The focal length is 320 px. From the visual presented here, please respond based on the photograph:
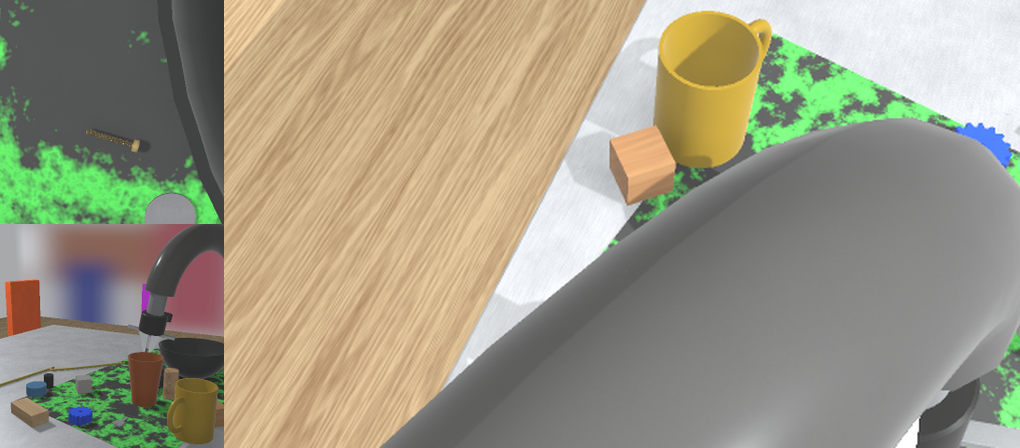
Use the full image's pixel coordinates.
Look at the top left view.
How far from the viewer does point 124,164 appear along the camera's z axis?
153 millimetres

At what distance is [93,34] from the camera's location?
0.491 feet

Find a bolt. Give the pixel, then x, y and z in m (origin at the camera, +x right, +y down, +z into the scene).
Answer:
[114, 139], at (0.001, 0.013, 0.149)

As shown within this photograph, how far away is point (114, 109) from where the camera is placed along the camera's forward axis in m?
0.151

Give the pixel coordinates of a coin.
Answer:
[170,217]

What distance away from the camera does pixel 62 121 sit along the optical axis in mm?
154
